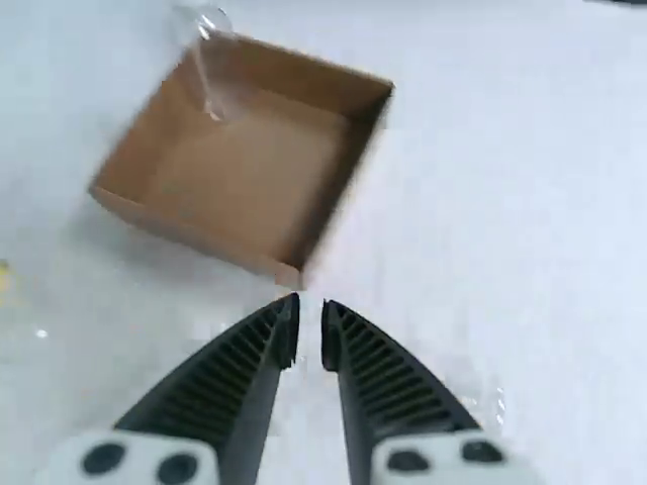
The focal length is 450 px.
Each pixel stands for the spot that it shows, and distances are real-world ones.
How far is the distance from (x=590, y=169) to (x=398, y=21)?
213 millimetres

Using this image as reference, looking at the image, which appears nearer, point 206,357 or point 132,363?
point 206,357

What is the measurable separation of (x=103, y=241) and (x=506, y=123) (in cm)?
33.2

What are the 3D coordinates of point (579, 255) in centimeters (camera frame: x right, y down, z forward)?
(18.6, 0.9, 34.4)

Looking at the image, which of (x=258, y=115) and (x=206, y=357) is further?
(x=258, y=115)

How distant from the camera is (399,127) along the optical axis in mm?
382

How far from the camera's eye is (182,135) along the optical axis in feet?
1.23

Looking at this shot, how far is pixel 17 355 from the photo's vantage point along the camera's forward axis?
1.016 feet

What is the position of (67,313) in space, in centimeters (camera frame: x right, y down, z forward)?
(-18.4, 4.9, 31.8)

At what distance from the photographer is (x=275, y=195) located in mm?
361

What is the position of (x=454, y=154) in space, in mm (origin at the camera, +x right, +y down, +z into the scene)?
(101, -73, 375)

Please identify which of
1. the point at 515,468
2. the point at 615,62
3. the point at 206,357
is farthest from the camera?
the point at 615,62

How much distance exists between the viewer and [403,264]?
34.6cm

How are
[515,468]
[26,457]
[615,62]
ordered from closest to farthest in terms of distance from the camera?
[515,468] → [26,457] → [615,62]

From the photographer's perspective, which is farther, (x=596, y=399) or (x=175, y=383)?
(x=596, y=399)

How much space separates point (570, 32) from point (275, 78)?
0.27 metres

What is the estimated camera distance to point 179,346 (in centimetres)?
31.2

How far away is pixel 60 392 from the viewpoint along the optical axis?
0.990 feet

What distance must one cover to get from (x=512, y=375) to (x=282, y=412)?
0.16 metres

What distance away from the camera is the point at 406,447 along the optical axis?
7.5 centimetres

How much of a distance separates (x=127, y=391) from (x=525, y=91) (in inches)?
15.30

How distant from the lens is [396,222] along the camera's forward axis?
0.36m

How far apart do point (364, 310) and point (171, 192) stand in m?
0.18
